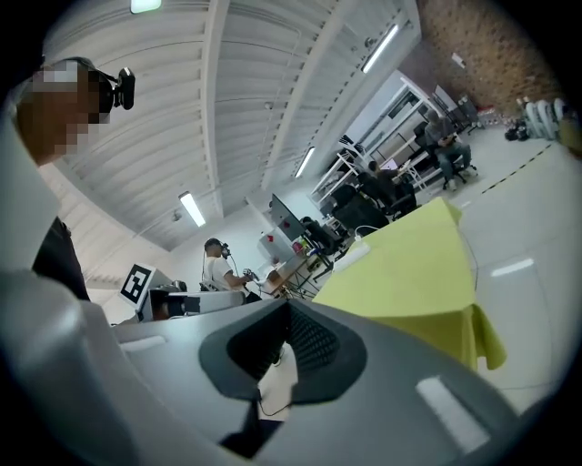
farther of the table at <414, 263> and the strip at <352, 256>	the strip
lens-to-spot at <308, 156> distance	3.4 metres
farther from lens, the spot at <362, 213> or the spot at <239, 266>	the spot at <239, 266>
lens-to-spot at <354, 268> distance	0.6 metres
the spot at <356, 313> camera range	0.4 metres
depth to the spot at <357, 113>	2.7 metres
